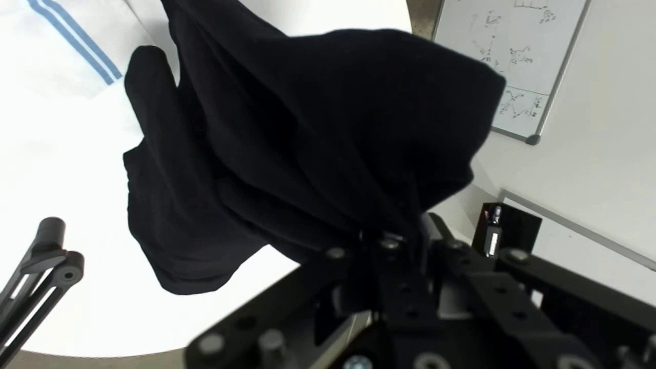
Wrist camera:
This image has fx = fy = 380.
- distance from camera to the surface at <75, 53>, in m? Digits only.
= 0.47
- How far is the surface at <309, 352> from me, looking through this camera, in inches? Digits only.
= 4
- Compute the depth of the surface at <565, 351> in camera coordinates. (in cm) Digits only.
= 8
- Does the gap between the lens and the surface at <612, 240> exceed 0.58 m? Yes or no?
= Yes
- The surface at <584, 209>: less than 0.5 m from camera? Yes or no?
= No
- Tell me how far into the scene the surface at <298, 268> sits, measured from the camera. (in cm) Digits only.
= 11
